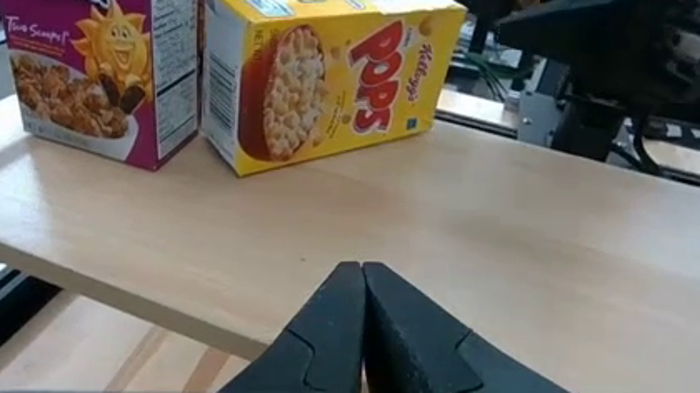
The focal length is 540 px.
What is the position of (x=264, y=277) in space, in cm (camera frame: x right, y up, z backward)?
(-3.2, -3.0, -20.0)

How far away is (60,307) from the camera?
355 mm

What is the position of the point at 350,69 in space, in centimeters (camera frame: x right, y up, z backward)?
(0.0, 5.9, -25.2)

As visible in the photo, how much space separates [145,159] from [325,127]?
86 mm

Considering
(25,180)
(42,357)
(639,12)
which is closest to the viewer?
(25,180)

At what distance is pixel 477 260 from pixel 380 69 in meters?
0.10

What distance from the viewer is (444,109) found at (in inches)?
26.85

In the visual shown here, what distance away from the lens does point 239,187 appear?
0.24m

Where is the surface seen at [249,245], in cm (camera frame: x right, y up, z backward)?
(-4.0, -1.9, -21.2)

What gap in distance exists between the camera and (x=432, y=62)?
0.28m

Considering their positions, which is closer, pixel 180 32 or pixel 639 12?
pixel 180 32

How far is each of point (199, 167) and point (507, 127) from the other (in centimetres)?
48.4

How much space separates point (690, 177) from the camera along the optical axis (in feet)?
1.93

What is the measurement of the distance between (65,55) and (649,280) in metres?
0.27

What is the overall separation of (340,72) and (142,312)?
0.14 metres

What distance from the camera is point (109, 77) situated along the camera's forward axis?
219 mm

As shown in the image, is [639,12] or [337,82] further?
[639,12]

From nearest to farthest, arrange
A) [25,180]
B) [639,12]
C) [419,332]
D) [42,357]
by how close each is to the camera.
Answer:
[419,332] < [25,180] < [639,12] < [42,357]

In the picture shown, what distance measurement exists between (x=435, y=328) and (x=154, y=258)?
14.8 cm

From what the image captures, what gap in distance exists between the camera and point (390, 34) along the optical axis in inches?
9.96

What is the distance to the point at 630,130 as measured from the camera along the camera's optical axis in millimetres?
611

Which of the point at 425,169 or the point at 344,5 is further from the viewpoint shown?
the point at 425,169

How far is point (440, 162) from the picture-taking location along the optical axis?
292 mm
